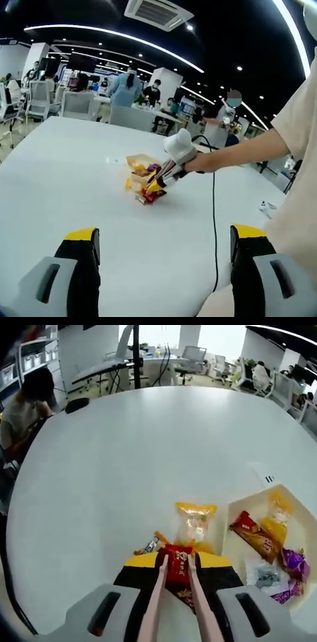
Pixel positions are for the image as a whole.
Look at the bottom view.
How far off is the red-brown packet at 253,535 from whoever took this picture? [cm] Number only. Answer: 13.7
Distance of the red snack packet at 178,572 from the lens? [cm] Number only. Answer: 12.0
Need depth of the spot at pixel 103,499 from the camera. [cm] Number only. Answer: 19.7
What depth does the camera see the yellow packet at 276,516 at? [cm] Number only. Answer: 14.0
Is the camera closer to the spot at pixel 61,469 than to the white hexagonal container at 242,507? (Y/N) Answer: N
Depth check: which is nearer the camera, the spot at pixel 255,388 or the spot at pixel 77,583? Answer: spot at pixel 77,583
